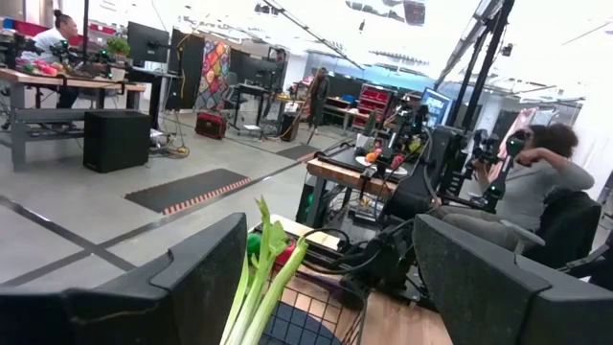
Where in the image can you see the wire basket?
(326, 321)

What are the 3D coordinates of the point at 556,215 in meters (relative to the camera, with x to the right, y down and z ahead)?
(1.307, 0.211, 1.617)

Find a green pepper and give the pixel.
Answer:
(252, 243)

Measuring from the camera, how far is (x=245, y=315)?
44.5cm

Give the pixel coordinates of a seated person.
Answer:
[536, 187]

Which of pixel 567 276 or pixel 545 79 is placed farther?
pixel 545 79

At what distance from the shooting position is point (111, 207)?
8.512ft

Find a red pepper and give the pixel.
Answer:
(284,252)

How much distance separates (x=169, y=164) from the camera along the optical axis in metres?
3.87

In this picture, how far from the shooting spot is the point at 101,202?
2.64m

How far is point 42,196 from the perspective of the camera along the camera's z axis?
250.7 centimetres

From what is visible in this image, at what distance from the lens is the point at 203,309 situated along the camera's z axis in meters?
0.07

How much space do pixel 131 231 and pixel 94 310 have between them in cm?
268.0

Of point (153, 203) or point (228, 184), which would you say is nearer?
point (153, 203)

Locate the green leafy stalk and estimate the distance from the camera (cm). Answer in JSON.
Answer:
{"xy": [261, 277], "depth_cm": 49.1}

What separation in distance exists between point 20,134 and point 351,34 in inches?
181.19

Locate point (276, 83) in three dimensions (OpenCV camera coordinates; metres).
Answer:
(-0.574, -1.632, 5.541)

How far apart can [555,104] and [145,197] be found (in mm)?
5427

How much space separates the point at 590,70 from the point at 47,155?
266.83 inches

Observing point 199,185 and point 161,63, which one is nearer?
point 199,185

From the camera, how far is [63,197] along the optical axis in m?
2.57

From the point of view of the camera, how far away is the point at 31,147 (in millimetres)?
3362
